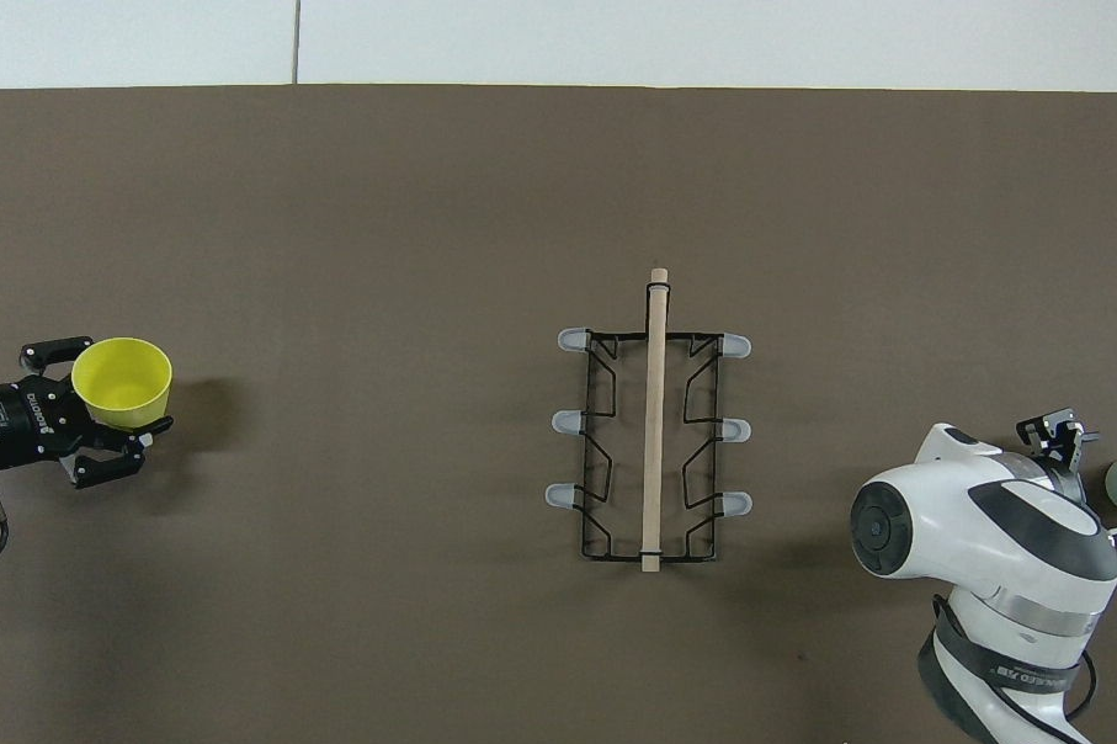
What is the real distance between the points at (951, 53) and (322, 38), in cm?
67.9
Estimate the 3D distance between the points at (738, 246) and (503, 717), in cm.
53.2
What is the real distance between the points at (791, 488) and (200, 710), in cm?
61.7
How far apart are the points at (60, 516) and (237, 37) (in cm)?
53.6
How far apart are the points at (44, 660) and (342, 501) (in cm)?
32.9
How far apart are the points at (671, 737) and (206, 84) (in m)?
0.837
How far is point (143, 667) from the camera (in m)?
0.828
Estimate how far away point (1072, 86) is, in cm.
90.1
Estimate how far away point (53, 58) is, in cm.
91.4
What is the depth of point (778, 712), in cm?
82.9
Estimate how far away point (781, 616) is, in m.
0.839
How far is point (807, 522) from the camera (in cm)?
84.9
